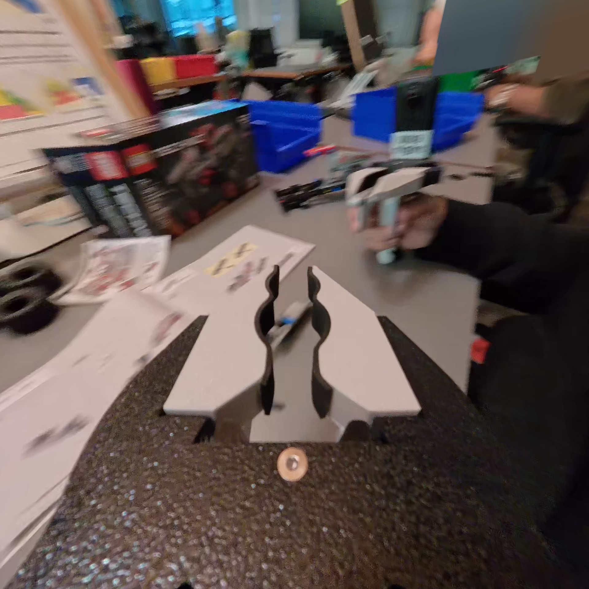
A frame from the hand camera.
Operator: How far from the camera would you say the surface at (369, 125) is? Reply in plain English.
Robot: I'd estimate 0.734 m.
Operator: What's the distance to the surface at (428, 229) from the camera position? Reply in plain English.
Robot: It's 0.298 m away.
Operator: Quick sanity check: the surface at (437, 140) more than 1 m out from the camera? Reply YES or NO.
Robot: NO
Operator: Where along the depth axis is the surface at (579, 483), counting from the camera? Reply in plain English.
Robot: The surface at (579, 483) sits about 0.156 m away.
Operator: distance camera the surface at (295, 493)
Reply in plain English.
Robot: Roughly 0.046 m.
